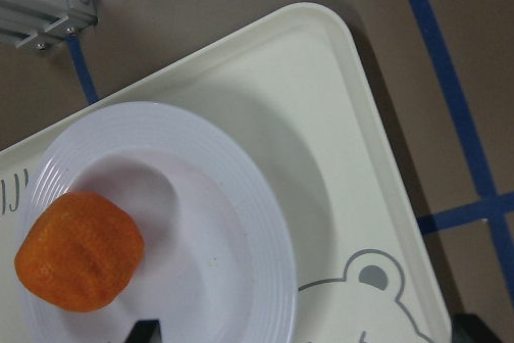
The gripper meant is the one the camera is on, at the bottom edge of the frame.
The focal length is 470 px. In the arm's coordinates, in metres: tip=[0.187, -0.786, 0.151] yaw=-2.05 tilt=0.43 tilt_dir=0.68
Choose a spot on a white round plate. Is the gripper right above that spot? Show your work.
White round plate: at (215, 276)
Spot straight below the gripper: (376, 267)
Offset right in the picture ≈ -0.109 m
Offset up in the picture ≈ -0.011 m
Picture right, in the arm's axes = (cos(yaw), sin(yaw)) = (cos(-2.05), sin(-2.05)) = (-0.461, -0.887)
Picture up, in the arm's axes = (-sin(yaw), cos(yaw)) = (0.887, -0.461)
Move = offset right × picture right + offset up × picture up = -0.109 × (-0.461, -0.887) + (-0.011) × (0.887, -0.461) = (0.040, 0.102) m
Target = tip + move = (0.187, -0.786) + (0.040, 0.102) = (0.227, -0.684) m
Distance to move = √(0.040² + 0.102²) = 0.110 m
Lined up (within 0.02 m)? 0.110 ≥ 0.02, so no
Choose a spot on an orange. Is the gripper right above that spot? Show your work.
Orange: at (81, 252)
Spot straight below the gripper: (376, 267)
Offset right in the picture ≈ -0.163 m
Offset up in the picture ≈ 0.011 m
Picture right, in the arm's axes = (cos(yaw), sin(yaw)) = (cos(-2.05), sin(-2.05)) = (-0.461, -0.887)
Picture up, in the arm's axes = (-sin(yaw), cos(yaw)) = (0.887, -0.461)
Move = offset right × picture right + offset up × picture up = -0.163 × (-0.461, -0.887) + 0.011 × (0.887, -0.461) = (0.085, 0.140) m
Target = tip + move = (0.187, -0.786) + (0.085, 0.140) = (0.272, -0.646) m
Distance to move = √(0.085² + 0.140²) = 0.164 m
Lined up (within 0.02 m)? 0.164 ≥ 0.02, so no
